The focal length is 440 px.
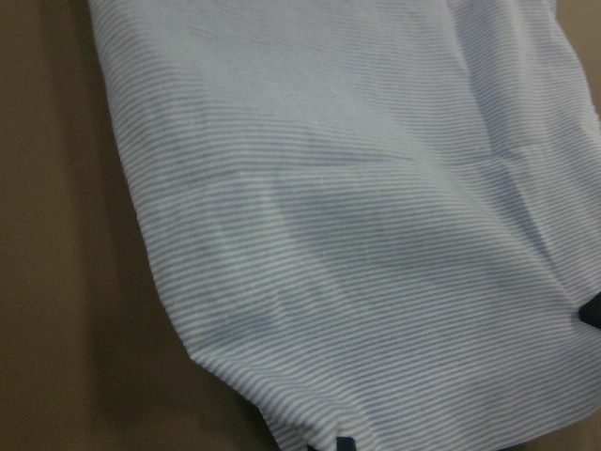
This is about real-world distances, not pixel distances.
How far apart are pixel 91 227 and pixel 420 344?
15.9 cm

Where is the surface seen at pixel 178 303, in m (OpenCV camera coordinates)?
(-0.046, 0.028, 0.164)

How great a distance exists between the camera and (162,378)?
0.18 metres

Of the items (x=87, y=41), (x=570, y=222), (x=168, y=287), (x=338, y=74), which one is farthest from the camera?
(x=570, y=222)

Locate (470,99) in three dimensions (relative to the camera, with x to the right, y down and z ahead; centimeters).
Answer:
(11.2, -8.5, 28.7)

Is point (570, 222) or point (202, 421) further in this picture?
point (570, 222)

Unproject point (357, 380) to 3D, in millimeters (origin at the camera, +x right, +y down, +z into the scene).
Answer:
(25, 69, 197)

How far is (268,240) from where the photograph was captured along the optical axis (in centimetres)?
18.6

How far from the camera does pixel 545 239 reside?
0.26m

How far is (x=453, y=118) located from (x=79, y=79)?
0.21 meters

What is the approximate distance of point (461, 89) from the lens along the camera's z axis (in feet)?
0.94

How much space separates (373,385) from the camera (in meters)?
0.20

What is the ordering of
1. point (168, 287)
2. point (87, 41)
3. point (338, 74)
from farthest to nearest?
point (338, 74) → point (87, 41) → point (168, 287)

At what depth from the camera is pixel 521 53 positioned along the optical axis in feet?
0.99

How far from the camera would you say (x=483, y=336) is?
0.23m

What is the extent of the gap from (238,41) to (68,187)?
0.351 feet

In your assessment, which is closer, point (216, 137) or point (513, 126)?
point (216, 137)

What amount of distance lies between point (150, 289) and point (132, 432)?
5.6 cm

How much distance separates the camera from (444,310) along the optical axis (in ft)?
0.74

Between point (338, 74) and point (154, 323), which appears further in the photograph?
point (338, 74)

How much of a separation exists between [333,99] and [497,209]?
11.9 centimetres

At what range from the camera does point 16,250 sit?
6.56 inches

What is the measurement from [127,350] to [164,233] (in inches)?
1.99
